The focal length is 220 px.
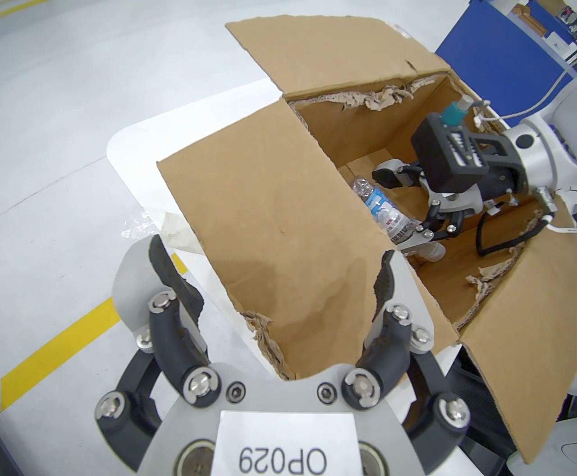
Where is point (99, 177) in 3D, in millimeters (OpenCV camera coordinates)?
(-822, -299, 943)

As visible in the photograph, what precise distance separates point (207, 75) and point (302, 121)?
150.3 centimetres

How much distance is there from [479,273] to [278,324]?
0.677 ft

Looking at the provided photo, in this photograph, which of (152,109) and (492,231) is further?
(152,109)

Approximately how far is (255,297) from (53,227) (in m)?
1.150

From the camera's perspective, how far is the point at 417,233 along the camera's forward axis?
25.9cm

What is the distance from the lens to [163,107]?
3.752 feet

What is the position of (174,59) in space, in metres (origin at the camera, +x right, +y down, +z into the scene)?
(-0.665, -1.151, 1.281)

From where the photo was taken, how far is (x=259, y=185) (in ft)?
0.529

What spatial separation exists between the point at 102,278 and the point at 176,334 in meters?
0.999

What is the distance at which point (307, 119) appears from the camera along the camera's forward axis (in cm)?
21.5

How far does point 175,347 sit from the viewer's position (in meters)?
0.068

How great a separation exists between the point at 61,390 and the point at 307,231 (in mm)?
1056

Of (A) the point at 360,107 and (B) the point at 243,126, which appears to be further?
(A) the point at 360,107

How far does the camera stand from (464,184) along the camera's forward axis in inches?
6.54

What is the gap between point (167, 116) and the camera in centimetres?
34.5

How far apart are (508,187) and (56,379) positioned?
48.43 inches

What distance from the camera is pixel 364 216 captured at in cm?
15.9

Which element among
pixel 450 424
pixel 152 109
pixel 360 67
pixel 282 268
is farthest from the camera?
pixel 152 109

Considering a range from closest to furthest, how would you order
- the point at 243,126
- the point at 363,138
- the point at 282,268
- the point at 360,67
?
the point at 282,268, the point at 243,126, the point at 360,67, the point at 363,138

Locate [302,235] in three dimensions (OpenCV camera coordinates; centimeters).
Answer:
(1.6, -0.6, 15.3)

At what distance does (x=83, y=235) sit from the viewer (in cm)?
84.8

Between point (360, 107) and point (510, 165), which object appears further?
point (360, 107)
